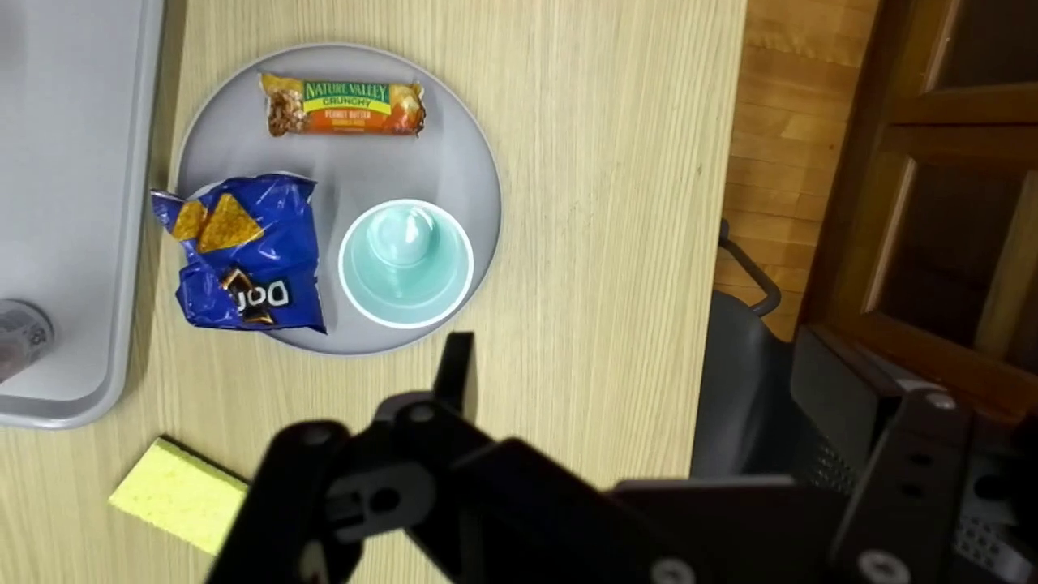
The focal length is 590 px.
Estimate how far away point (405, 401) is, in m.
0.121
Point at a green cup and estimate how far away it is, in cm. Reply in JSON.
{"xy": [406, 276], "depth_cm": 51.6}
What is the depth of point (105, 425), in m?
0.520
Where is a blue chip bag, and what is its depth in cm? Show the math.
Location: (259, 251)
Opposite edges: (232, 177), (243, 330)
Span in pixels = sqrt((243 - 232)**2 + (330 - 177)**2) = 153 px
Actual span ~ 11.8 cm
Depth = focal length * actual span / span in pixels = 590 * 11.8 / 153 = 45.5 cm
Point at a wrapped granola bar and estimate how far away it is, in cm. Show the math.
Location: (345, 105)
Opposite edges: (268, 104), (422, 104)
Span in pixels = 422 - 268 = 154 px
Actual span ~ 11.9 cm
Depth = focal length * actual span / span in pixels = 590 * 11.9 / 154 = 45.6 cm
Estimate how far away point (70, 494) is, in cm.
53.0
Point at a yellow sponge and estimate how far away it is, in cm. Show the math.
Location: (182, 499)
Opposite edges: (161, 529), (197, 457)
Span in pixels = sqrt((197 - 161)**2 + (529 - 457)**2) = 80 px
Actual span ~ 7.6 cm
Depth = focal length * actual span / span in pixels = 590 * 7.6 / 80 = 56.0 cm
